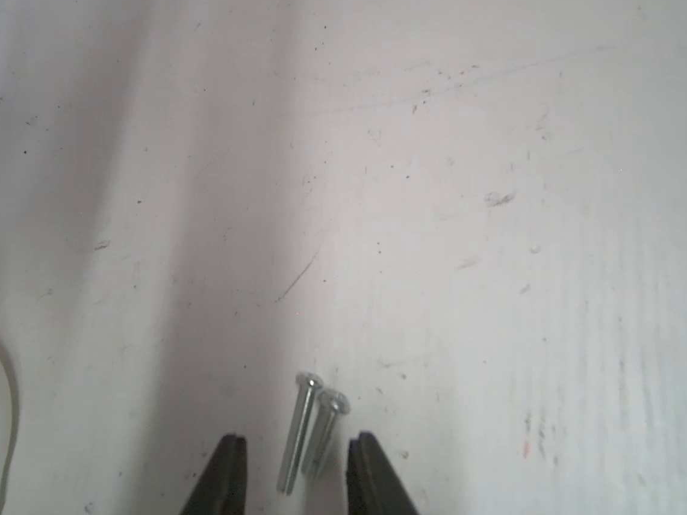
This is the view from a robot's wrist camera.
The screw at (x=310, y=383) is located 3.3 cm from the end effector's fingertips.
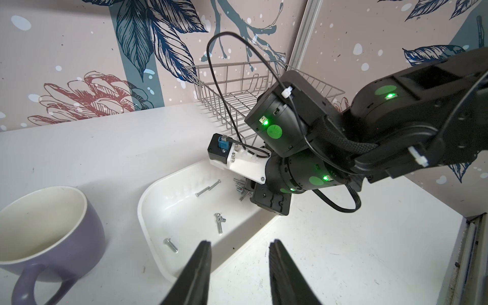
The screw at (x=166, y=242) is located 23.8 cm from the end effector's fingertips.
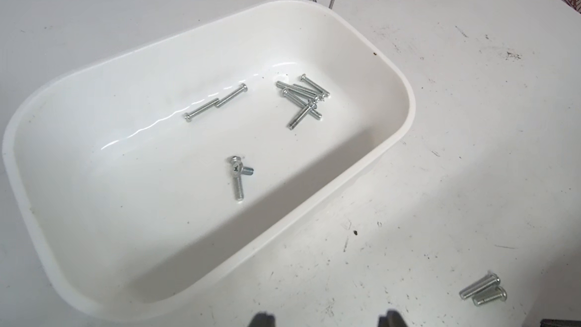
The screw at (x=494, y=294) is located 20.4 cm from the end effector's fingertips.
